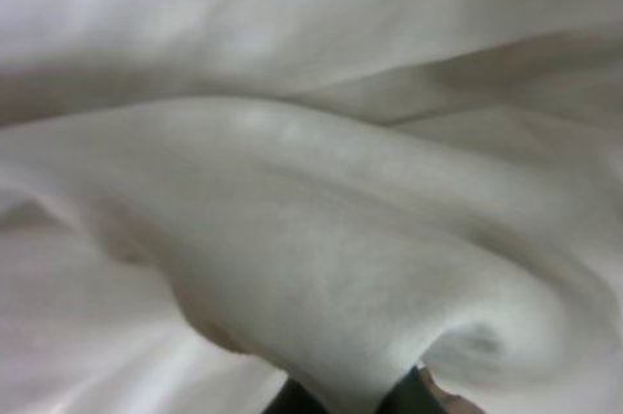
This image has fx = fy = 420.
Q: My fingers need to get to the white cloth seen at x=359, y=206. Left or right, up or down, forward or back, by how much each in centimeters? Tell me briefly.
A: Should be 0 cm right, 1 cm up and 4 cm forward.
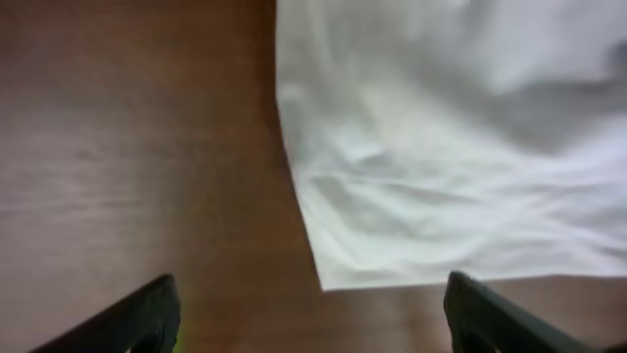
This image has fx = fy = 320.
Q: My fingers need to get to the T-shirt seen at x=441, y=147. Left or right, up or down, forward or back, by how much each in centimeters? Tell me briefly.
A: Should be 6 cm right, 2 cm up and 6 cm forward.
